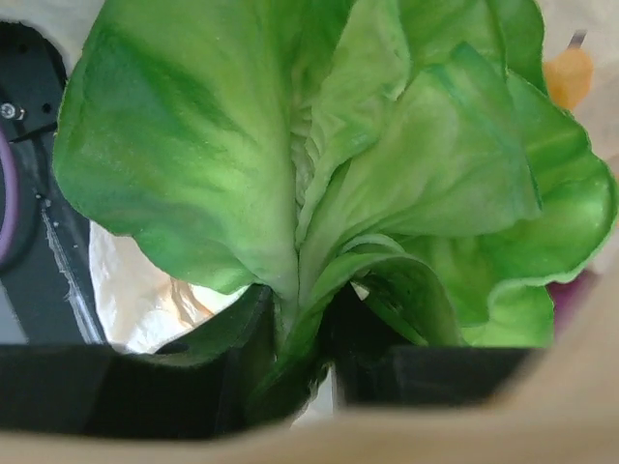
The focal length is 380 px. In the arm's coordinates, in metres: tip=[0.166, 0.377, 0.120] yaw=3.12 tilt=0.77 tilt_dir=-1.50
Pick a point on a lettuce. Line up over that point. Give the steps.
Lettuce: pixel (319, 164)
Going straight down, the gripper lands at: (303, 277)
Gap right in the image: about 0.010 m
Gap up in the image: about 0.041 m
Image right, in the arm's axes = (cos(yaw), sin(yaw)) = (cos(3.12), sin(3.12)) = (-1.000, 0.022)
Image up, in the arm's axes = (-sin(yaw), cos(yaw)) = (-0.022, -1.000)
Move = gap right * image right + gap up * image up = 0.010 * (-1.000, 0.022) + 0.041 * (-0.022, -1.000) = (-0.011, -0.041) m
Target = tip + move = (0.166, 0.377) + (-0.011, -0.041) = (0.155, 0.336) m
Length of the move = sqrt((-0.011)^2 + (-0.041)^2) = 0.042 m
Lined up before the move (within 0.02 m)? 0.042 >= 0.02, so no
